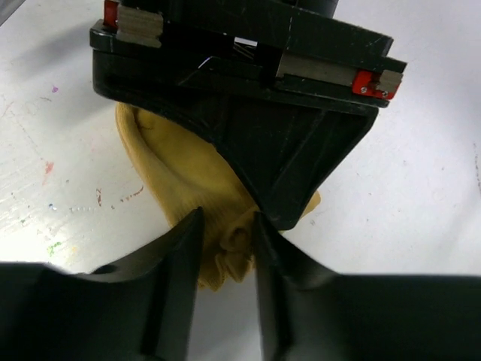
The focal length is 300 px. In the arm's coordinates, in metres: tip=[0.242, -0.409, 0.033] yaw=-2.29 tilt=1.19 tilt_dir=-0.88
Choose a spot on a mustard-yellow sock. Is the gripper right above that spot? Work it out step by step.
Mustard-yellow sock: pixel (183, 169)
Spot straight below the gripper: (223, 219)
Error right in the image ≈ -0.022 m
Error up in the image ≈ 0.026 m
Image right, in the arm's axes = (cos(yaw), sin(yaw)) = (cos(-2.29), sin(-2.29)) = (-0.659, -0.752)
Image up, in the arm's axes = (-sin(yaw), cos(yaw)) = (0.752, -0.659)
Move = error right · image right + error up · image up = -0.022 · (-0.659, -0.752) + 0.026 · (0.752, -0.659) = (0.034, -0.001) m
Goal = tip + move = (0.242, -0.409) + (0.034, -0.001) = (0.276, -0.410) m
Distance to move = √(0.034² + (-0.001)²) = 0.034 m
Lined up (within 0.02 m)? 0.034 ≥ 0.02, so no
